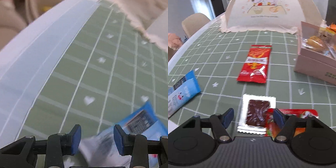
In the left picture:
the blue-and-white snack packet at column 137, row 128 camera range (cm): 18.5
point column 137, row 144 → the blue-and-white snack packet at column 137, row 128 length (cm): 11.4
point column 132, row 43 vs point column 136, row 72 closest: point column 136, row 72
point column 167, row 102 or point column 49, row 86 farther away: point column 167, row 102
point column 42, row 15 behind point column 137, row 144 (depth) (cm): 25.0
